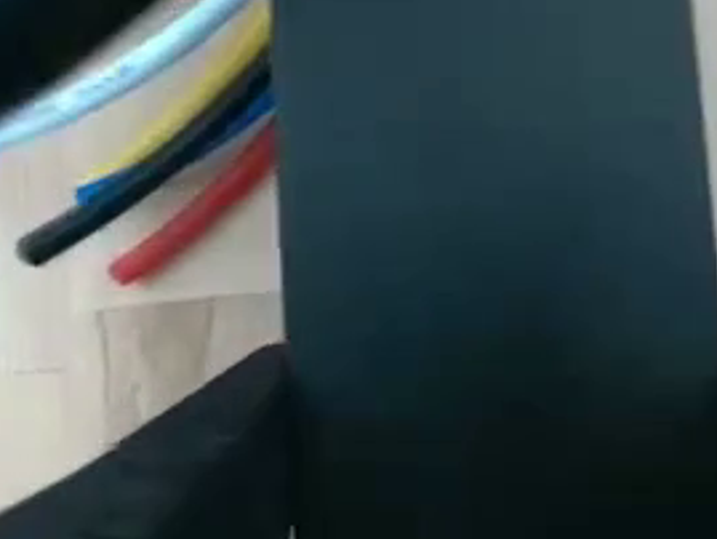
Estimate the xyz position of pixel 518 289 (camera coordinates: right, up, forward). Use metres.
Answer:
(0.018, -0.002, 0.095)

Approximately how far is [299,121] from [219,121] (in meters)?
0.043

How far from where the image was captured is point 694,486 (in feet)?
0.303

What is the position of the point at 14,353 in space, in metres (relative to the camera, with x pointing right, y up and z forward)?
(-0.058, -0.014, 0.151)

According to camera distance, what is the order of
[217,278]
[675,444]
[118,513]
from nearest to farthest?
1. [118,513]
2. [675,444]
3. [217,278]

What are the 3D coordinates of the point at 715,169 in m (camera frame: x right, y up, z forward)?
(0.051, 0.014, 0.118)

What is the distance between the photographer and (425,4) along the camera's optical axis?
0.320ft

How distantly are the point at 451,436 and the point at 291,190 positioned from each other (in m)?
0.033

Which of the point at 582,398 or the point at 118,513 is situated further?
the point at 582,398

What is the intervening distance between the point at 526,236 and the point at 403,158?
0.053ft

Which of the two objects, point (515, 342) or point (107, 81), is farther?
point (107, 81)

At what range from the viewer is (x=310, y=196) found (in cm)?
9.8

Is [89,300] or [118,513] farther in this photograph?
[89,300]

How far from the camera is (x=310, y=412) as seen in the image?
0.097 meters

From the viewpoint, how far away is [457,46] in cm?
9.7

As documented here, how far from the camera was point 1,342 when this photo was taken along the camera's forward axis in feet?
0.498

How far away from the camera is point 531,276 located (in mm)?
95

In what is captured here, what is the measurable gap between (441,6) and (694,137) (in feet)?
0.107

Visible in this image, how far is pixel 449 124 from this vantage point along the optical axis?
3.81 inches

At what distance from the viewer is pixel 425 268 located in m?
0.096

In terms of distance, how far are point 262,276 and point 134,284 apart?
0.023 metres

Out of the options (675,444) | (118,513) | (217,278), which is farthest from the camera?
(217,278)
